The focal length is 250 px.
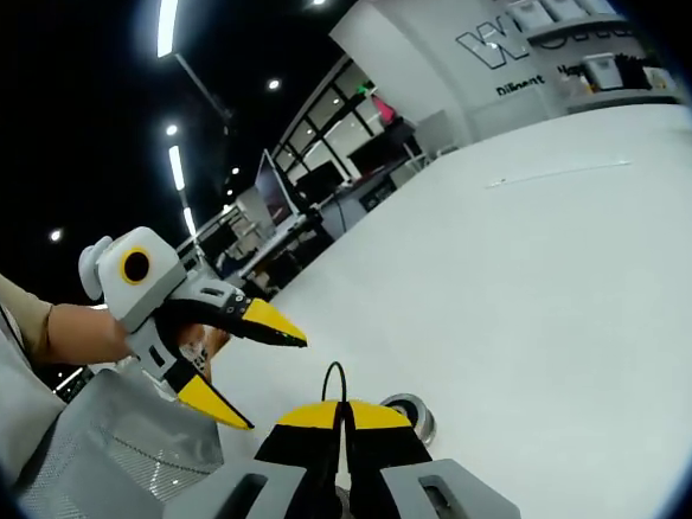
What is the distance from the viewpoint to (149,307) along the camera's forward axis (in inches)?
5.72

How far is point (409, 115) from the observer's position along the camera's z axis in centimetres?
207.0

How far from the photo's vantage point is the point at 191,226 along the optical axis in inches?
156.38

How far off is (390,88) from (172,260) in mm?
2558

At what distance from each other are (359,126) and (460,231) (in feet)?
11.313

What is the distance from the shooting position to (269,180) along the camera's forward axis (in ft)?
2.597

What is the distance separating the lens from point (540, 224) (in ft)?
0.732

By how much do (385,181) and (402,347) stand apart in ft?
6.790

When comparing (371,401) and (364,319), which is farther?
(364,319)

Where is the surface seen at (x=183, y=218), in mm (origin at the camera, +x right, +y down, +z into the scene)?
(-2915, -783, 3774)

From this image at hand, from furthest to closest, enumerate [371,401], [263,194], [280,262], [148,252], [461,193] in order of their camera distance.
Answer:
[280,262] > [263,194] > [461,193] > [371,401] > [148,252]

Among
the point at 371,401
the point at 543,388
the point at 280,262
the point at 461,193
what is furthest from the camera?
the point at 280,262

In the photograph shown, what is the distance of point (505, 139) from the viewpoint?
672mm

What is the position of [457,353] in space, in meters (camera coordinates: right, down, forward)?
(0.086, 0.071, 0.168)

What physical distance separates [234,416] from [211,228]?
493.6 centimetres

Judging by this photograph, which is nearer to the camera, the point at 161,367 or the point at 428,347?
the point at 161,367

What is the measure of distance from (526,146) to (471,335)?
59.8 centimetres

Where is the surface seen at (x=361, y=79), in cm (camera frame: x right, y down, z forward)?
(21.6, -238.0, 267.9)

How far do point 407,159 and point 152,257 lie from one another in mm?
2340

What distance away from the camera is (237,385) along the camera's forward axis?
32.5 cm

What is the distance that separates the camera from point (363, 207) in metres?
2.055

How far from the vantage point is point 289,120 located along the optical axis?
11.616 ft
